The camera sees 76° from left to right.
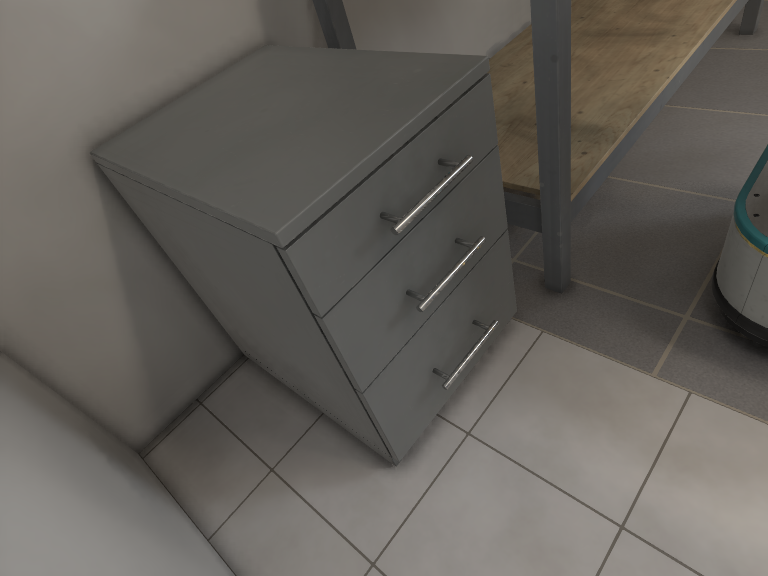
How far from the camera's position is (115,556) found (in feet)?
1.626

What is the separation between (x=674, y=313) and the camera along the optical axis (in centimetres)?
101.7

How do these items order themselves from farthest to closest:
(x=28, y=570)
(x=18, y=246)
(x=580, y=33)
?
(x=580, y=33) → (x=18, y=246) → (x=28, y=570)

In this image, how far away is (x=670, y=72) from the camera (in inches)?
47.31

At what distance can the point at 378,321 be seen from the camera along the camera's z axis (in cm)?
71.2

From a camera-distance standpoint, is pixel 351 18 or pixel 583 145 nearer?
pixel 583 145

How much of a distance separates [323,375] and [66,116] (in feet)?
1.999

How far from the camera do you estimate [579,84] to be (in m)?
1.277

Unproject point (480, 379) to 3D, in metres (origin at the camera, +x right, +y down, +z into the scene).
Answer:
(0.203, 0.193, 1.029)

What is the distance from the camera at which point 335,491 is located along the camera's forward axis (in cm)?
94.2

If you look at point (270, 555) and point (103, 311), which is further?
point (103, 311)

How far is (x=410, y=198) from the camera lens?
67.2 centimetres

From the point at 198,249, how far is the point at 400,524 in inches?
23.26

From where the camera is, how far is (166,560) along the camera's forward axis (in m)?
0.624

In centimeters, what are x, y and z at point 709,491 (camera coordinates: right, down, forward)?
(51.8, 32.4, 77.8)

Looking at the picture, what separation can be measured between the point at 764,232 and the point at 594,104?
1.823ft

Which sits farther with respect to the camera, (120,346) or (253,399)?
(253,399)

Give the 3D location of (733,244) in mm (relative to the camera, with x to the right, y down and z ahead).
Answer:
(604, -75, 845)

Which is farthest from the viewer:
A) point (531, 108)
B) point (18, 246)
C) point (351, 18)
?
point (531, 108)

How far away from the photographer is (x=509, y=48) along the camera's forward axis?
60.88 inches

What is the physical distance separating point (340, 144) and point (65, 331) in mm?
679

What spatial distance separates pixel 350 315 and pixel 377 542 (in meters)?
0.455

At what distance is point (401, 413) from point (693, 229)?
2.778 ft
